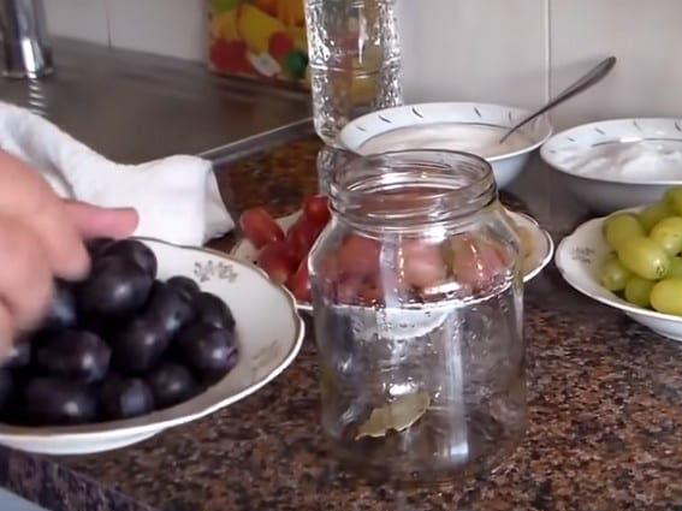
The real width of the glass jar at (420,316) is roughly 0.1 meters.
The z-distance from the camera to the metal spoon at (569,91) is 1.4 meters.
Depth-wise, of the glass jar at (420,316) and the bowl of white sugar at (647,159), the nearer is the glass jar.
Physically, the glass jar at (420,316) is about 0.2 meters in length.
